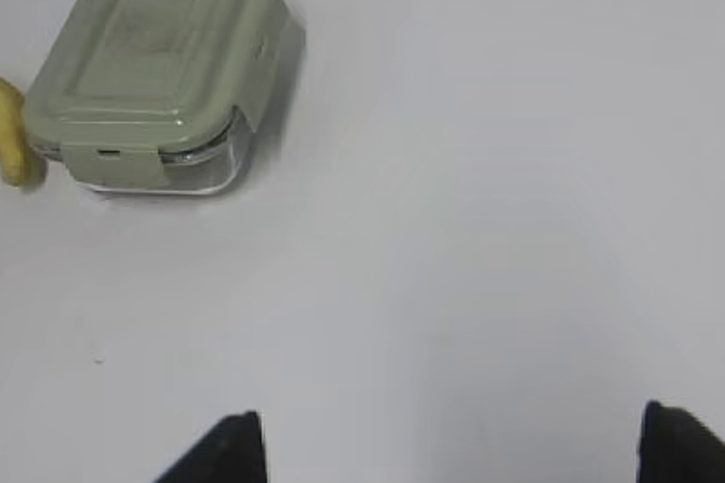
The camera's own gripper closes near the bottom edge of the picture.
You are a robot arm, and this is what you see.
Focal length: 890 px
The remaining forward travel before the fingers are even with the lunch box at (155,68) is 0.32 m.
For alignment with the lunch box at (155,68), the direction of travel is left.
